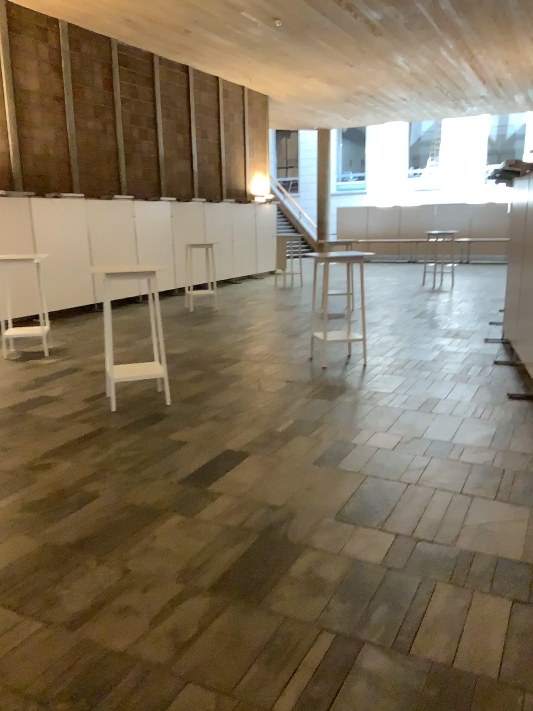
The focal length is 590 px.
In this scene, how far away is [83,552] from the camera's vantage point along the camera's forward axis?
9.27ft

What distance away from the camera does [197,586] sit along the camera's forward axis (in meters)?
2.57

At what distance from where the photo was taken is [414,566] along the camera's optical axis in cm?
270

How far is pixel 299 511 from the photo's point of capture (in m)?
3.23

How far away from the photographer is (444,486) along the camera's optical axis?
351 cm

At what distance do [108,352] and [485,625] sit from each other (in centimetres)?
360

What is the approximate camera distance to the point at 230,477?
3.64m

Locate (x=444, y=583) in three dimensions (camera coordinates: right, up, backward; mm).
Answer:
(775, -1021, -2574)

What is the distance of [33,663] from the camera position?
2135 mm

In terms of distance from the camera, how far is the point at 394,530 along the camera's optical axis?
9.88ft

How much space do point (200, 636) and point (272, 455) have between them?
1.78m

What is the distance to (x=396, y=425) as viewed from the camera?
14.9 feet

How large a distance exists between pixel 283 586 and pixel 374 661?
21.7 inches

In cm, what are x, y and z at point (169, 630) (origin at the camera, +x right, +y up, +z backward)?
(-37, -109, -230)

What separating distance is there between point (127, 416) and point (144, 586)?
229 cm

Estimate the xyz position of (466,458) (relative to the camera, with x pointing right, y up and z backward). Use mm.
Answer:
(1325, -728, -3912)

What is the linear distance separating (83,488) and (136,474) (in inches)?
13.0
